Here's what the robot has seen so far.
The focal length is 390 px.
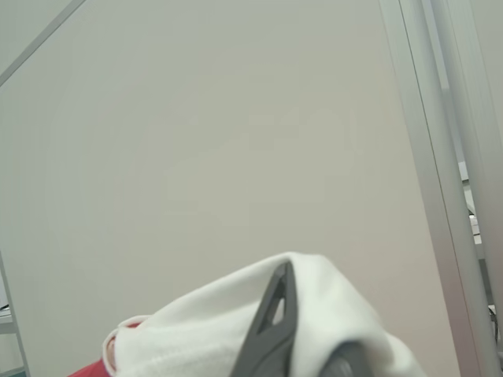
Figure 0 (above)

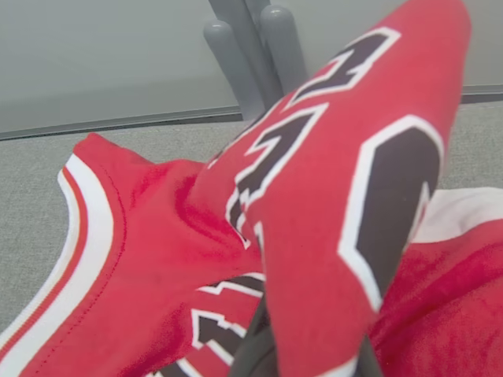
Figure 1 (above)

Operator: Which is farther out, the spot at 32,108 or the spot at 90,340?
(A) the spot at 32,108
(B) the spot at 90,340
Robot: A
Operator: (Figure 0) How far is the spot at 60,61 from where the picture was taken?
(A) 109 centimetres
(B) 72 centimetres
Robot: B
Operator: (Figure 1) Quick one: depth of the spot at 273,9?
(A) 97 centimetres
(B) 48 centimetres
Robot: B
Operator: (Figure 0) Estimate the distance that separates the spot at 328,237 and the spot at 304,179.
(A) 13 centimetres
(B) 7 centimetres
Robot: B
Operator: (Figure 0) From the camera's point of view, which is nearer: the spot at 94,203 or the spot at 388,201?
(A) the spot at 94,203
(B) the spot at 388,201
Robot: B
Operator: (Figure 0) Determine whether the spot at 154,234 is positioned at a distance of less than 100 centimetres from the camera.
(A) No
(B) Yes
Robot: B
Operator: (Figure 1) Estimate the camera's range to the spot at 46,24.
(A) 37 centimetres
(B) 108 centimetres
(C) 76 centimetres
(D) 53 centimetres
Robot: D
